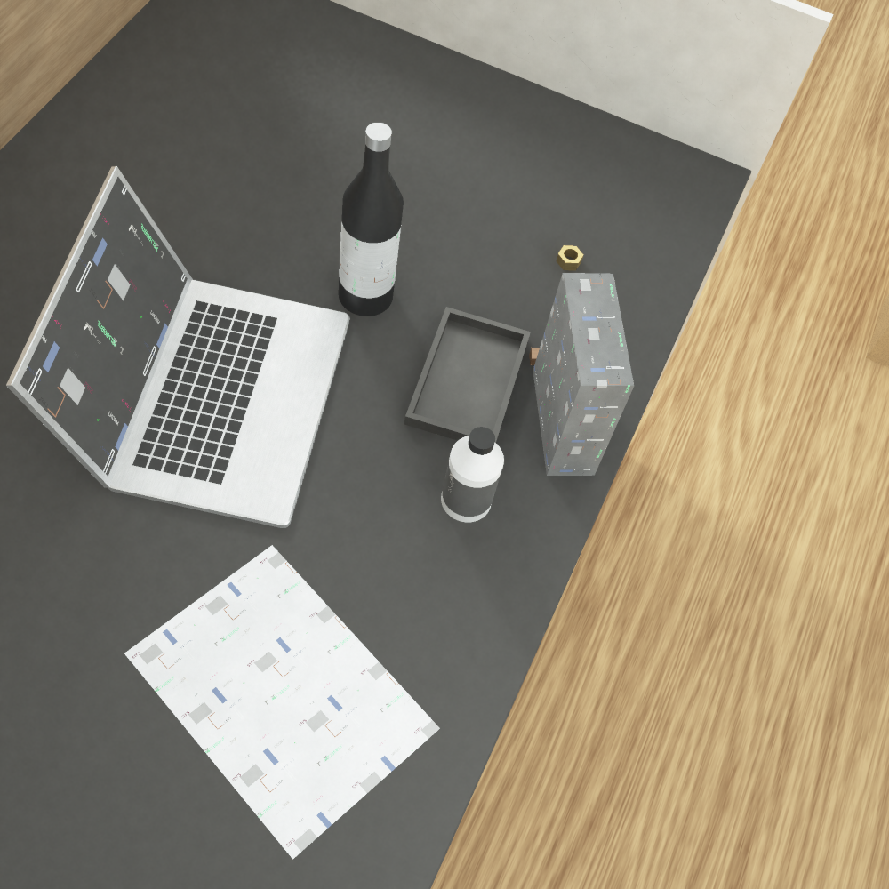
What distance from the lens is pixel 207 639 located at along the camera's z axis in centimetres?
129.7

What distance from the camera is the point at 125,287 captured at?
140.4 centimetres

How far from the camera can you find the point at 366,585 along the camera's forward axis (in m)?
1.353

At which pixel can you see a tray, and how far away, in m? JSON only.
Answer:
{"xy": [467, 376], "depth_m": 1.524}

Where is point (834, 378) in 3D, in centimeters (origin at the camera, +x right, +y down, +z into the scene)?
(93.5, -15.9, 273.2)

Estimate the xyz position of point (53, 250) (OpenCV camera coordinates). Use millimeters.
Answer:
(-536, -266, 1562)

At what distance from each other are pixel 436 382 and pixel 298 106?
548 millimetres

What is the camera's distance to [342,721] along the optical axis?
126.5cm

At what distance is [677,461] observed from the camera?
8.392ft

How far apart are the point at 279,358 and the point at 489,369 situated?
28.0cm

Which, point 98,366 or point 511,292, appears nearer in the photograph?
point 98,366

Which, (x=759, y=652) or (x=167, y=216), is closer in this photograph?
(x=167, y=216)

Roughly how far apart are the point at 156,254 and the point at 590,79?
0.760 metres

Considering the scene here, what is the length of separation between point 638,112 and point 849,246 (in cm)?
138.3

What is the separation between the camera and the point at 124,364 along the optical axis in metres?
1.399

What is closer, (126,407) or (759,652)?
(126,407)

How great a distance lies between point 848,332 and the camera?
9.222 ft

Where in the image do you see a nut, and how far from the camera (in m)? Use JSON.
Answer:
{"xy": [572, 253], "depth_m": 1.652}

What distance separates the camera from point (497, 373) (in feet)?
5.024
